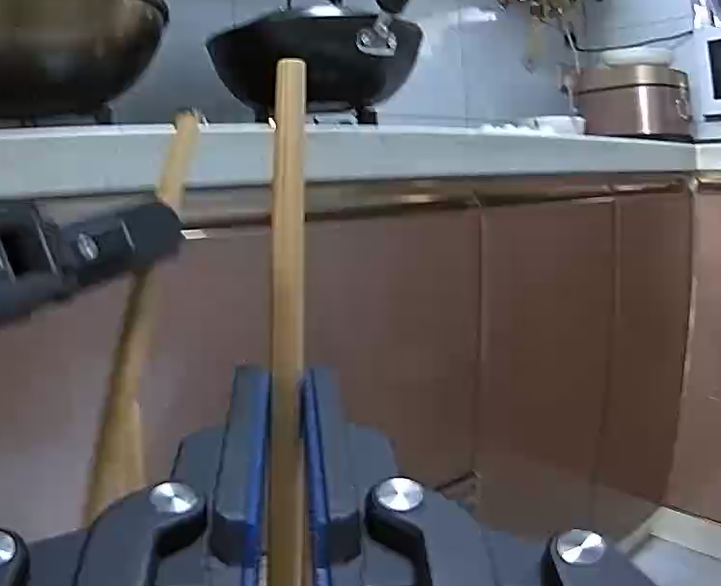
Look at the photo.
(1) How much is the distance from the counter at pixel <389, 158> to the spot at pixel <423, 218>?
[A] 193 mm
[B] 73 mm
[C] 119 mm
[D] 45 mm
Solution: B
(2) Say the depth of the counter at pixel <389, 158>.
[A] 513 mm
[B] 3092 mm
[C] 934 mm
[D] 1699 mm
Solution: A
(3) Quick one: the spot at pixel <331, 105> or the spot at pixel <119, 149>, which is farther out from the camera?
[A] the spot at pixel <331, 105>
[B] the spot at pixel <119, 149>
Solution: A
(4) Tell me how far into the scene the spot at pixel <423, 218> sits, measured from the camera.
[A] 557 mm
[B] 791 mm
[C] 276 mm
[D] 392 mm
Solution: A
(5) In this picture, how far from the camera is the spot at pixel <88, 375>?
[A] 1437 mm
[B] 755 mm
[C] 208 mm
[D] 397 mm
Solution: D
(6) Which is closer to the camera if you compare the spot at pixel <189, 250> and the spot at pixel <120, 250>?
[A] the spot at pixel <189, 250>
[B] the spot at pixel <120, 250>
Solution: B
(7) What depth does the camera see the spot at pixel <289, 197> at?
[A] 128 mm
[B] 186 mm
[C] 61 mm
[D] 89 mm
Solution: A
